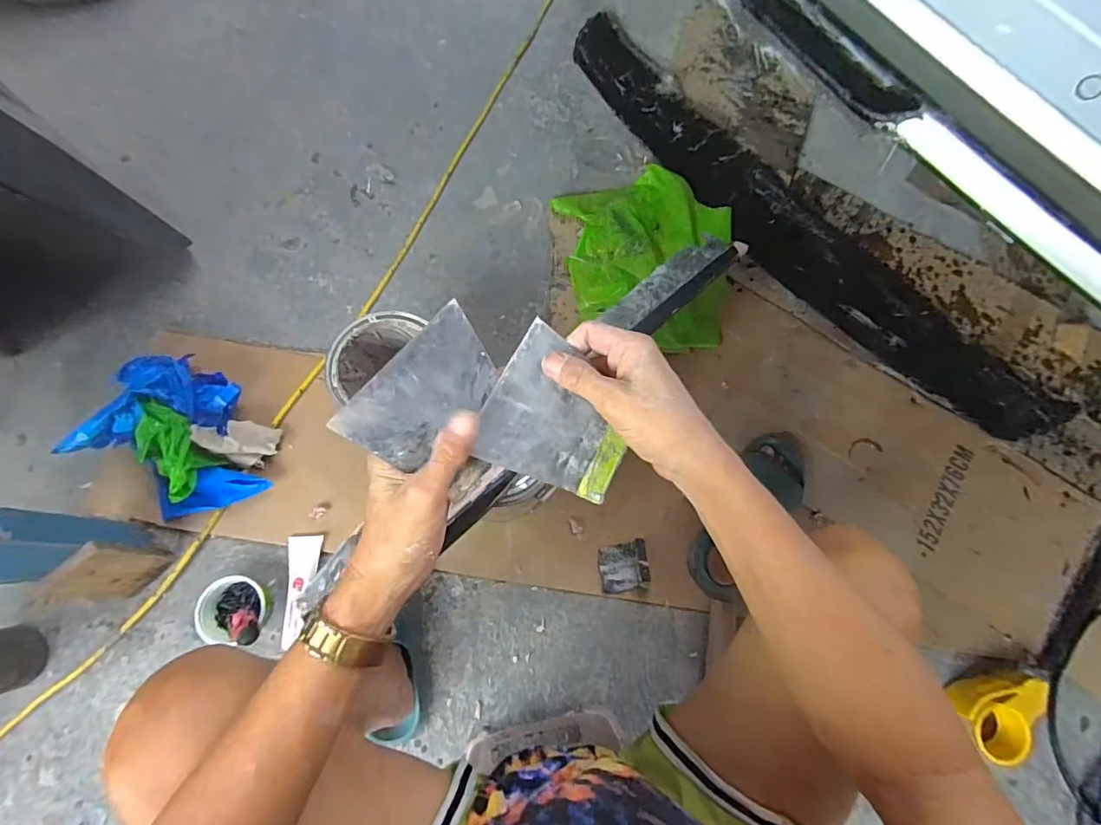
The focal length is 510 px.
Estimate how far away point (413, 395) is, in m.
0.320
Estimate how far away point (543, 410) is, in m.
0.351
